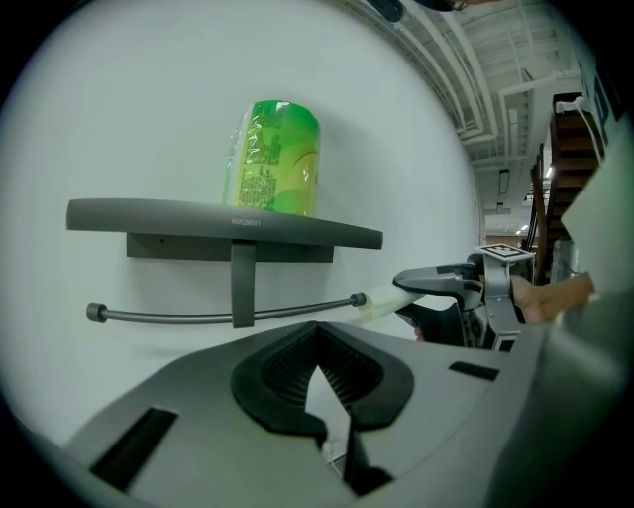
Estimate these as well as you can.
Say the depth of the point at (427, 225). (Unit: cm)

40 centimeters

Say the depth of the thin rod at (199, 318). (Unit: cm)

9 centimeters

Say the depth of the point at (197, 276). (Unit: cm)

15 centimeters

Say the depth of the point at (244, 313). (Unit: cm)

10 centimeters

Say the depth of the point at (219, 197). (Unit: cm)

15 centimeters

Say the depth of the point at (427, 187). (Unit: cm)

39 centimeters

